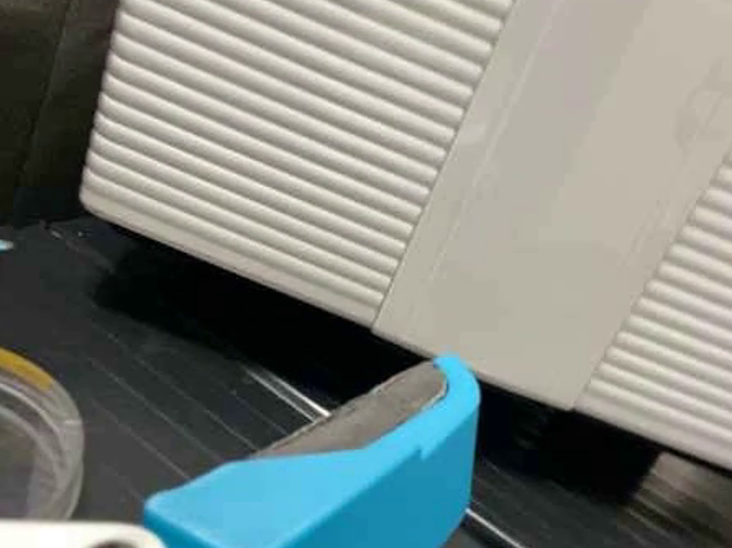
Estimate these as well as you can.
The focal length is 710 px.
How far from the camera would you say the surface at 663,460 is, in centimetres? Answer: Roughly 31.0 centimetres from the viewpoint.
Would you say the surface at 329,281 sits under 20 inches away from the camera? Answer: yep
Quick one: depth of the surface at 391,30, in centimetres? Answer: I'd estimate 23.5 centimetres.
